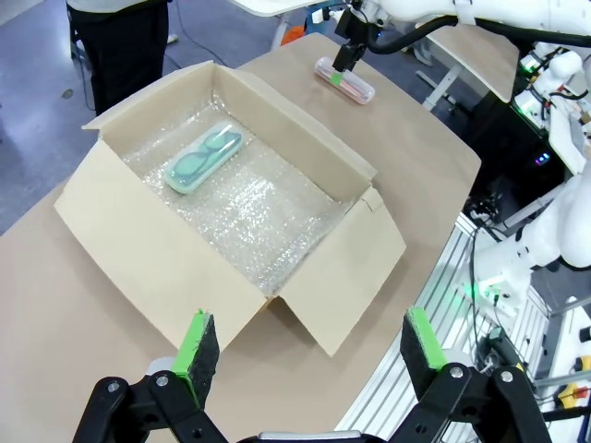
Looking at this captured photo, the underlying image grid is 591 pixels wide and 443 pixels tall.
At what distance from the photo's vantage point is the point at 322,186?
0.602m

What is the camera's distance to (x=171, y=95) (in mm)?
517

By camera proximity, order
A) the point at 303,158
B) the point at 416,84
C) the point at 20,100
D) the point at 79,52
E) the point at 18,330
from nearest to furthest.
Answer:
the point at 18,330 < the point at 303,158 < the point at 20,100 < the point at 79,52 < the point at 416,84

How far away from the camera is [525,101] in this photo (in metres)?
1.387

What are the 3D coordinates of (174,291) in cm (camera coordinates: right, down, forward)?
(-15.3, 8.2, 40.0)

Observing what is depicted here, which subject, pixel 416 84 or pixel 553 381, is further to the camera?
pixel 416 84

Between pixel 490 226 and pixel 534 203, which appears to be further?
pixel 490 226

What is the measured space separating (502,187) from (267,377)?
99.33 inches

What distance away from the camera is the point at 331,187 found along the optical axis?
0.592 m

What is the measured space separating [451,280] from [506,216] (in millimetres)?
1758

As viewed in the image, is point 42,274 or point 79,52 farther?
point 79,52

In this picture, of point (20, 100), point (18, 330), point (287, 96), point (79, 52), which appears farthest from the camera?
point (79, 52)

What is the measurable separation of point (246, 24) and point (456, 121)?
5.971 ft

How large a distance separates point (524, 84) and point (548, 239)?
1614 millimetres

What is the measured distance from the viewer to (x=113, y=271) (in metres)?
0.404

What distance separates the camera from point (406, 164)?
0.712 meters

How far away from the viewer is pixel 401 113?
79.3cm

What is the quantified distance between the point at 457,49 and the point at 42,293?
6.214 feet

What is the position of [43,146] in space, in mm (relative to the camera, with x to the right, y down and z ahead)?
(-1321, -423, 1371)

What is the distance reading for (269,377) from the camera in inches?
17.66

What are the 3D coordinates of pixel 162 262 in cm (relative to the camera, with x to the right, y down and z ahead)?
(-17.1, 4.6, 40.5)

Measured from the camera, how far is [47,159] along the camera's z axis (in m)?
1.351

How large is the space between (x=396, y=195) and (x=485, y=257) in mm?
354
